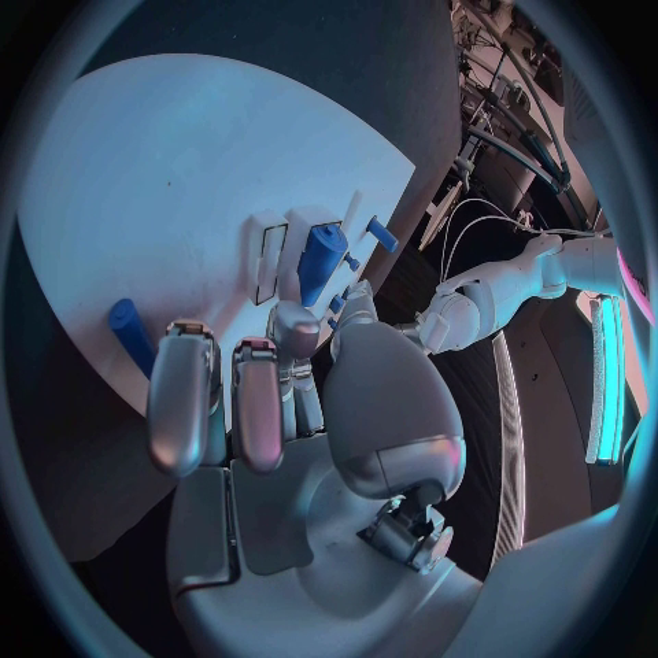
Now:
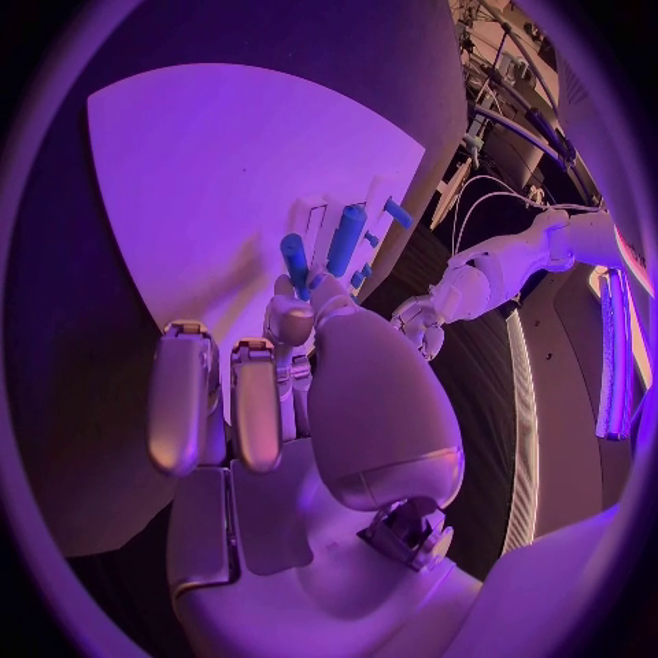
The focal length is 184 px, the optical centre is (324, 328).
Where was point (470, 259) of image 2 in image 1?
[460, 287]
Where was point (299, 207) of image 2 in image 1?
[253, 226]
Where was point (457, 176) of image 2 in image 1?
[447, 198]
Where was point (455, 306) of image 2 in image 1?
[443, 337]
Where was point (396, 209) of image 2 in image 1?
[381, 230]
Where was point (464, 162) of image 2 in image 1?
[454, 185]
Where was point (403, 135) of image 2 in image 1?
[391, 147]
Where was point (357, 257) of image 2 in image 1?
[334, 281]
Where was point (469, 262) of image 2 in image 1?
[458, 289]
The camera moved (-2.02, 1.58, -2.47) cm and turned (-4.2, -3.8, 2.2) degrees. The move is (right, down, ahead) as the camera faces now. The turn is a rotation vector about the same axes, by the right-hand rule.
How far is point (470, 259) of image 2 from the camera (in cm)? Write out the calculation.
Match in image 1: (460, 287)
Lens distortion: too large to triangulate
Depth by eye ≈ 30.7 cm
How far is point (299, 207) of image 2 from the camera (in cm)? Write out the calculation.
Match in image 1: (253, 226)
Lens distortion: too large to triangulate
Depth by eye ≈ 12.6 cm
